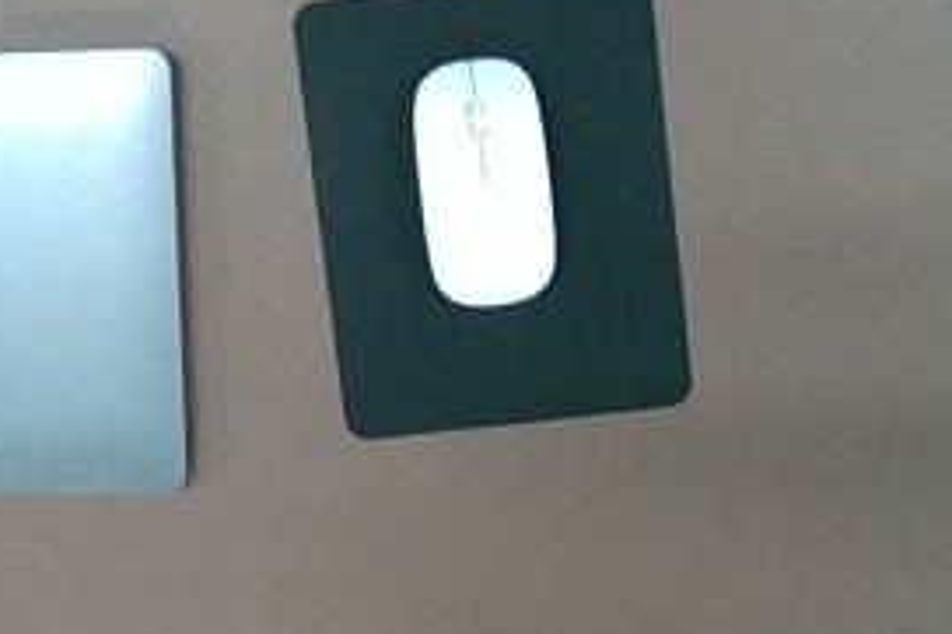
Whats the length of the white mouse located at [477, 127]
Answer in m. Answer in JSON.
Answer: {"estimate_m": 0.112}
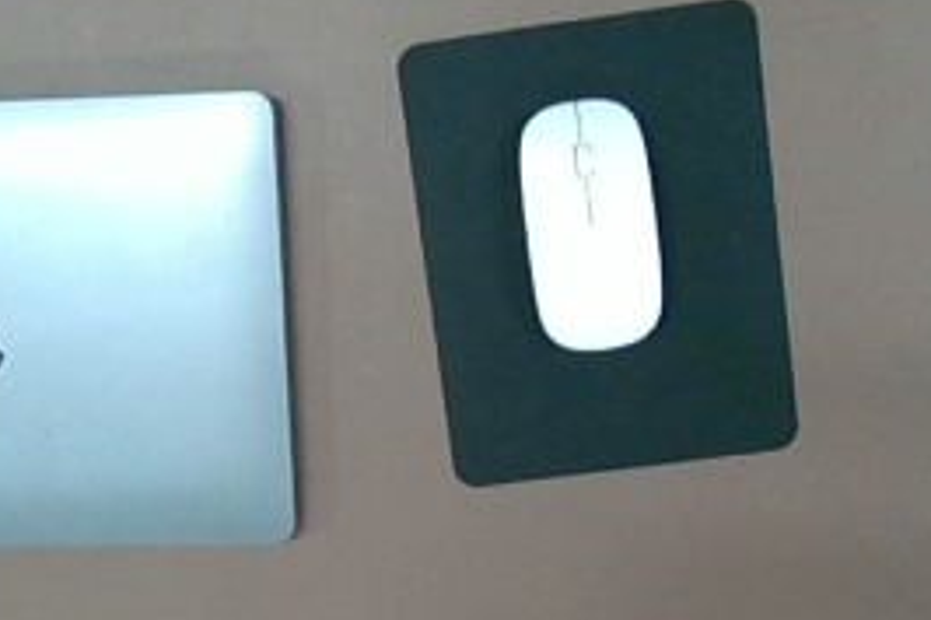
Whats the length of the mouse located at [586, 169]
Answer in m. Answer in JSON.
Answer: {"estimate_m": 0.112}
